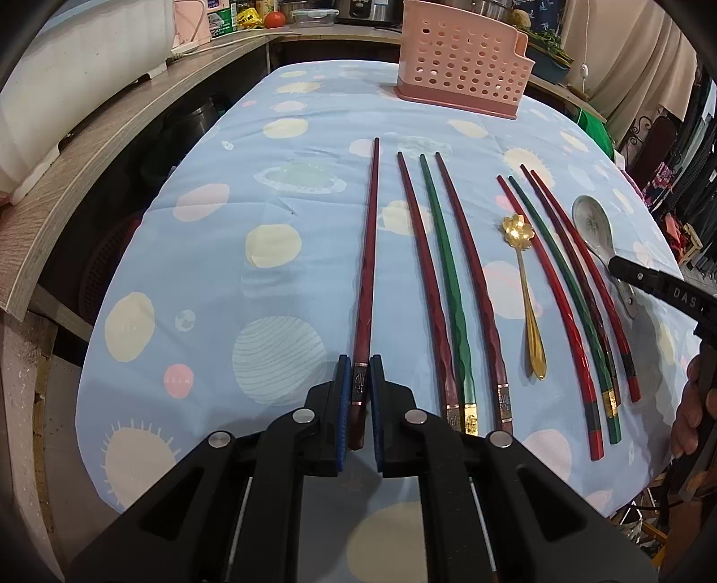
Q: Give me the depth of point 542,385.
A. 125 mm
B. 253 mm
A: A
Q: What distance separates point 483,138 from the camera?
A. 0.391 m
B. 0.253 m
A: B
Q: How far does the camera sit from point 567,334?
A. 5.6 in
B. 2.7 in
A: A
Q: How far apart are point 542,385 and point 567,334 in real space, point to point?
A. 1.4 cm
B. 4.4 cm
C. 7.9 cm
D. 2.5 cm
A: B
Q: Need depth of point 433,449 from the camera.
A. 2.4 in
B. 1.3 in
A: A
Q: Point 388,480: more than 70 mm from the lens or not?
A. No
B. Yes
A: B
